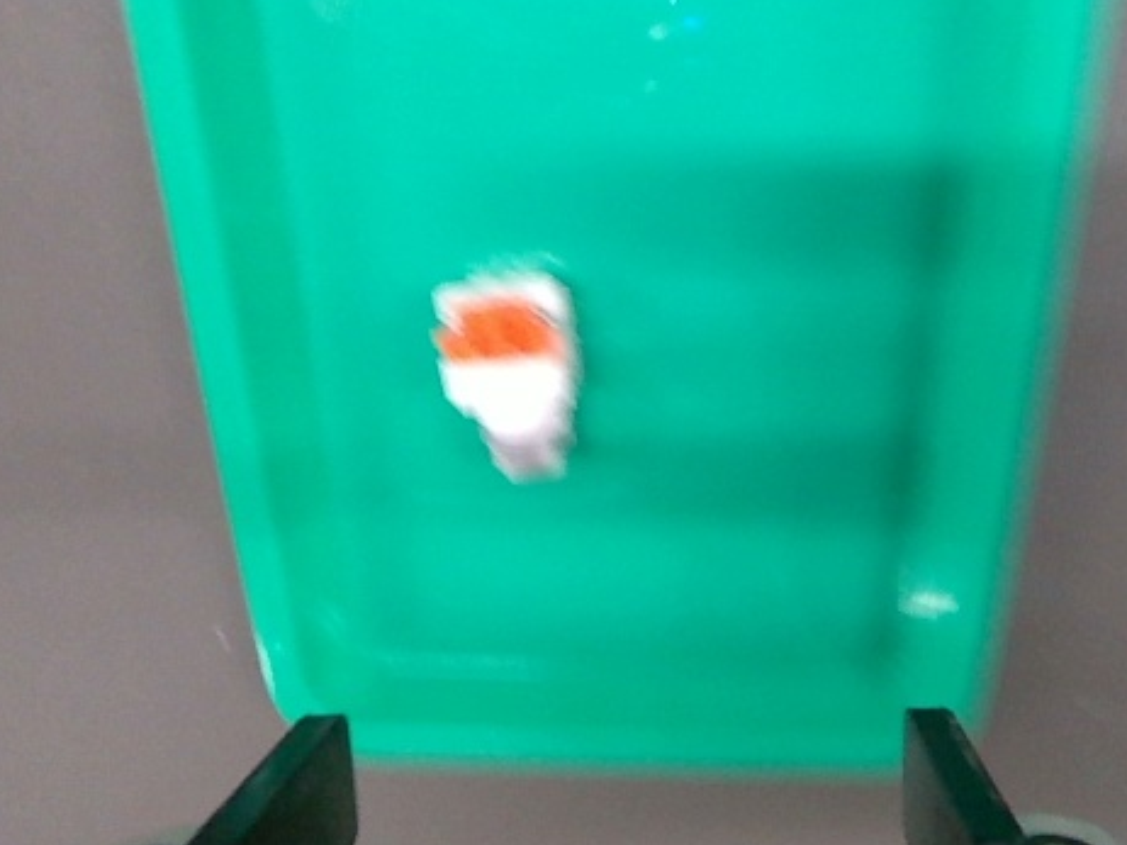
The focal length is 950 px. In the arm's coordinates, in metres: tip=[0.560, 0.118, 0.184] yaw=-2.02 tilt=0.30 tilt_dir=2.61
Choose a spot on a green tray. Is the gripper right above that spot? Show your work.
Green tray: at (750, 79)
Spot straight below the gripper: (671, 398)
Offset right in the image ≈ 0.027 m
Offset up in the image ≈ 0.106 m
Image right, in the arm's axes = (cos(yaw), sin(yaw)) = (cos(-2.02), sin(-2.02)) = (-0.434, -0.901)
Image up, in the arm's axes = (-sin(yaw), cos(yaw)) = (0.901, -0.434)
Move = offset right × image right + offset up × image up = 0.027 × (-0.434, -0.901) + 0.106 × (0.901, -0.434) = (0.084, -0.070) m
Goal = tip + move = (0.560, 0.118) + (0.084, -0.070) = (0.644, 0.048) m
Distance to move = √(0.084² + (-0.070)²) = 0.109 m
Lined up (within 0.02 m)? 0.109 ≥ 0.02, so no
